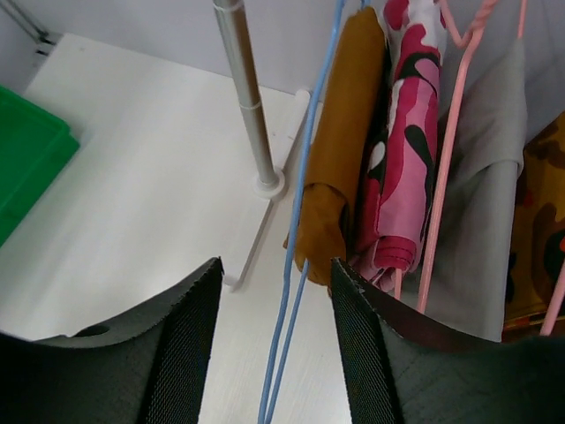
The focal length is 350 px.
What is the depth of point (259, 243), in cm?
55.8
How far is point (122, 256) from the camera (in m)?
0.57
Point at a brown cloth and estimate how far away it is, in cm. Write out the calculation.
Location: (354, 83)
Endpoints: (314, 139), (363, 149)
Span in the image = √((363 - 314)² + (149 - 139)²) = 50 px
True span ≈ 4.3 cm
Depth = focal length · true span / span in the image = 350 · 4.3 / 50 = 30.1 cm
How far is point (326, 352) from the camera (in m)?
0.50
